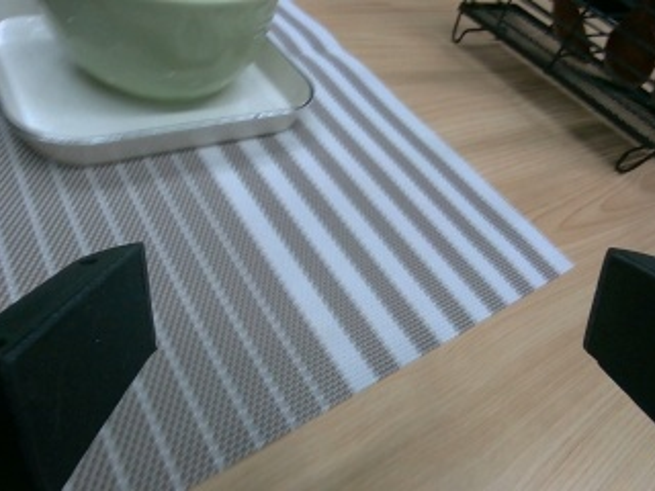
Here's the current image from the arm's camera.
Operator: Depth reading at the plate @ (99, 117) (mm)?
Robot: ~218mm
Operator: Tell me how far it is between pixel (33, 80) and the mat @ (303, 254). Give it in mm.
Robot: ~167mm
Operator: Let me know the depth of pixel (342, 256). Give it in mm.
Robot: ~200mm
Operator: Pixel (353, 350) and the rack: which is further from the camera?
Robot: the rack
Operator: whether the bowl @ (162, 39) is farther from the viewer than pixel (99, 393)
Yes or no?
Robot: yes
